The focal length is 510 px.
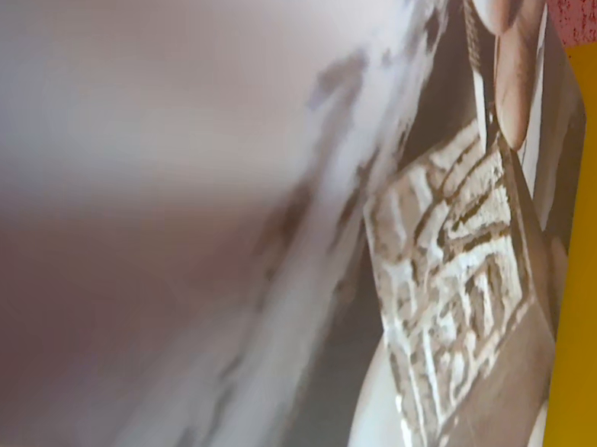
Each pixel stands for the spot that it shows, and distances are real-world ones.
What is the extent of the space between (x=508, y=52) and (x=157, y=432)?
0.460ft

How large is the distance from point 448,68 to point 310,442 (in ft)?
0.301

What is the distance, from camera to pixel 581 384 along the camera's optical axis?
17.5 centimetres

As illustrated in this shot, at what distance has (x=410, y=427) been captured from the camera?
11.7cm

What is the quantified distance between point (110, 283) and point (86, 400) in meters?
0.014

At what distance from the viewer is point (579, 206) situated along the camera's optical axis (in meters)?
0.203

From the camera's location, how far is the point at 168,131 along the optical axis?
82 mm

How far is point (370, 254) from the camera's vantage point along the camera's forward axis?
11.0 cm

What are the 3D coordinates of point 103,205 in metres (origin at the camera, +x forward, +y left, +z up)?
(0.076, 0.023, 0.002)

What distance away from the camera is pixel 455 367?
0.430 feet

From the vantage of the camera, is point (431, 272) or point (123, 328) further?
point (431, 272)

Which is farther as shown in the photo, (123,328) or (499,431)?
(499,431)

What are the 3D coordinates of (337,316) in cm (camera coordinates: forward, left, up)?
(10.3, -0.8, -1.7)

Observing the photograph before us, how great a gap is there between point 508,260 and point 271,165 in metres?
0.095

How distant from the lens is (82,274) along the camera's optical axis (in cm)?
7.4

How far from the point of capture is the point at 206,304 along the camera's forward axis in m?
0.085

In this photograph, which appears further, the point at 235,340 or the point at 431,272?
the point at 431,272

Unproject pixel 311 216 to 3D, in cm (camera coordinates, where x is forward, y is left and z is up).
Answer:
(9.9, -0.3, 0.1)

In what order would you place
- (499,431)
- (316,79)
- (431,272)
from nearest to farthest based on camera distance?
(316,79)
(431,272)
(499,431)

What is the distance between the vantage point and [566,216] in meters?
0.192

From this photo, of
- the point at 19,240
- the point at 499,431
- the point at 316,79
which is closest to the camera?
the point at 19,240

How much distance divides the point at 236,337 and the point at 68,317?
0.079ft

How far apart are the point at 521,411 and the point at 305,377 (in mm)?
100
